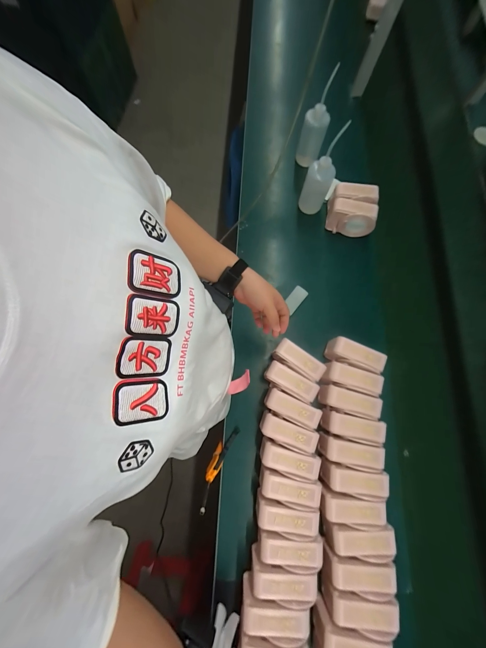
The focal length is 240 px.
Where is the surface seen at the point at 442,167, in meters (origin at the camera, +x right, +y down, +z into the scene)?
(0.876, -0.686, 1.072)

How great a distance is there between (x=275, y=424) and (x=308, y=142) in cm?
87.1

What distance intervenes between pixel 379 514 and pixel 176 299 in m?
0.60

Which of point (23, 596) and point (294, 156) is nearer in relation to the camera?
point (23, 596)

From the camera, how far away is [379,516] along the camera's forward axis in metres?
0.51

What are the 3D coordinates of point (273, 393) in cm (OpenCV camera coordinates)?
(7.1, 16.3, 57.2)

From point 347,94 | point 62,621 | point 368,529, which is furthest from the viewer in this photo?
point 347,94

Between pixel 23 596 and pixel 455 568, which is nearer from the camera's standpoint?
pixel 23 596

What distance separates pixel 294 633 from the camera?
453mm

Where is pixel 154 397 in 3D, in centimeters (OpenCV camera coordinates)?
(-8.9, 7.4, 24.7)

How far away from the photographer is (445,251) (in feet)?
3.32

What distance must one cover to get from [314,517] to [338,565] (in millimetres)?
94

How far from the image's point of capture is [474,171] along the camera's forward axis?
87.6cm

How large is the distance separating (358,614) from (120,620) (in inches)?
17.00

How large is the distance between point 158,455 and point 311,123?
0.91m

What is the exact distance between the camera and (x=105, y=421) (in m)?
0.21

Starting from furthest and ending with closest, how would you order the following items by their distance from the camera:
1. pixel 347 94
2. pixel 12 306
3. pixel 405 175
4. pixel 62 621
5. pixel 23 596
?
pixel 405 175 → pixel 347 94 → pixel 62 621 → pixel 23 596 → pixel 12 306

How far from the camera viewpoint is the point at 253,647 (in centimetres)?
44.8

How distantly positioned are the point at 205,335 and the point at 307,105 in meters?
0.78

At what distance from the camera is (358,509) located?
508mm

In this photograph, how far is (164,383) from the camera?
0.852 feet

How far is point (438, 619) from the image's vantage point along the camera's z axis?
2.038 ft

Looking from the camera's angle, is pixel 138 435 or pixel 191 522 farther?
pixel 191 522
